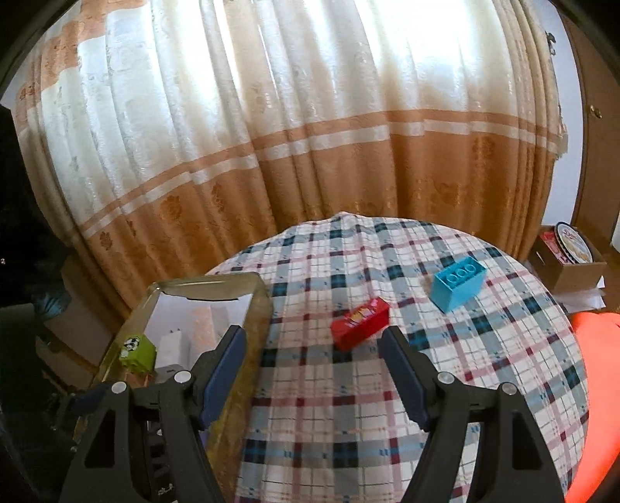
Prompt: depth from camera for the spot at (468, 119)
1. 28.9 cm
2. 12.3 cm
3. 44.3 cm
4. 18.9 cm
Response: 3.

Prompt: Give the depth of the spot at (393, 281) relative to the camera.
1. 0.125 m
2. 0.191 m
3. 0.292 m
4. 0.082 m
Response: 3.

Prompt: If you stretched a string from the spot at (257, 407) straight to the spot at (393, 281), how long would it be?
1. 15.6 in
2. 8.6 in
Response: 2.

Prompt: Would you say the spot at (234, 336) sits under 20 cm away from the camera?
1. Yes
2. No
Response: 1.

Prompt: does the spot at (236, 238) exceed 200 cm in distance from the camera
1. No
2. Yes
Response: 1.

